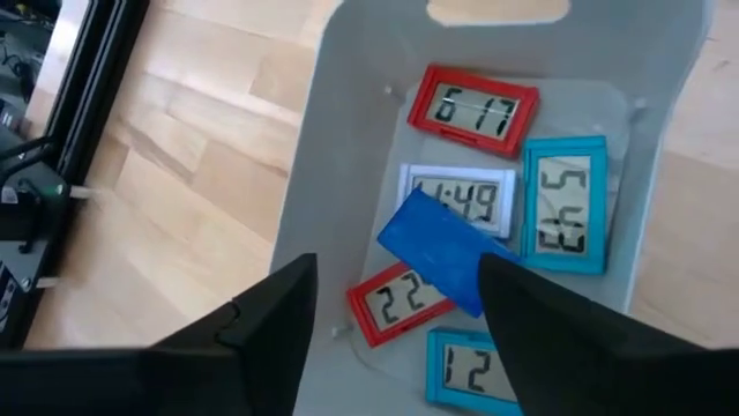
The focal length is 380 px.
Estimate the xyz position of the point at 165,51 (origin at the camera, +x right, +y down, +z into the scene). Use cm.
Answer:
(-19.8, -15.0, 36.5)

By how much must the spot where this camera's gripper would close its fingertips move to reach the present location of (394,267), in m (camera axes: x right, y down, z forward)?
(0.004, 0.017, 0.105)

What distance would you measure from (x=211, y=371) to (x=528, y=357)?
6.4 centimetres

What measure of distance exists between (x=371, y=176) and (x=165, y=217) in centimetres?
21.2

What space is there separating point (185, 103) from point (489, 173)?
28.1 centimetres

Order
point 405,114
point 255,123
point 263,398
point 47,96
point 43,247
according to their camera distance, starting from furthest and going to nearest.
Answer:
point 47,96 > point 43,247 > point 255,123 > point 405,114 > point 263,398

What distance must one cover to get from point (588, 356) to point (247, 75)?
30.9 cm

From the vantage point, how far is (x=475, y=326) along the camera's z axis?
0.200 meters

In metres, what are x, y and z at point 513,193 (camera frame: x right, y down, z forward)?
(0.075, -0.006, 0.193)

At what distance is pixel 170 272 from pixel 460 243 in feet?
0.852

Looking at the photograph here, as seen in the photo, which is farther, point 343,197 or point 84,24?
point 84,24

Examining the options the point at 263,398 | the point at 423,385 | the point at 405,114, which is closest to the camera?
the point at 263,398

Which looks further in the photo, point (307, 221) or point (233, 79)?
point (233, 79)

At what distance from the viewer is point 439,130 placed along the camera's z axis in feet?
0.692

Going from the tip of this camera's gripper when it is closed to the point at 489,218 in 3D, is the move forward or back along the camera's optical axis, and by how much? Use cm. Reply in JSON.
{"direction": "forward", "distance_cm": 9.0}

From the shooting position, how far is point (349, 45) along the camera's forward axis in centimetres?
19.3

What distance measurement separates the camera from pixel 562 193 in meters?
0.176

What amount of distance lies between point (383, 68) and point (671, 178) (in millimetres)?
150

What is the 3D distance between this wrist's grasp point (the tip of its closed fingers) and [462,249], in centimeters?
8.2

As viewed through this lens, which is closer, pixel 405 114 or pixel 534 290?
pixel 534 290

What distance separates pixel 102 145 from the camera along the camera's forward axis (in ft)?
1.309

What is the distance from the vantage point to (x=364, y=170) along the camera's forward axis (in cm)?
23.0

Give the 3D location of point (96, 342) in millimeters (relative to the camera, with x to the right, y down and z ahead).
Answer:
(-264, 134, 362)

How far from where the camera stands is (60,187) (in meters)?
0.382

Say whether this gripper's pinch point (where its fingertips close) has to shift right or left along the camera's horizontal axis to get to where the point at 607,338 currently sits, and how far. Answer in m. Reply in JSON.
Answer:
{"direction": "right", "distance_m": 0.028}

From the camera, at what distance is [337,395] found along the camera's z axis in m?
0.192

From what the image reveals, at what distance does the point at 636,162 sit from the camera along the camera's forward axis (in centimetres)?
17.1
